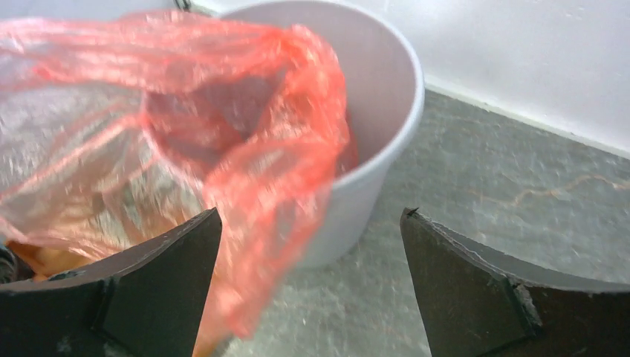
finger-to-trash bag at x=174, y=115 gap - 192 millimetres.
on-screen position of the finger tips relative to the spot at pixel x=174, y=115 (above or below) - Below.
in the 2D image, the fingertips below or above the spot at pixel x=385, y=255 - Above.
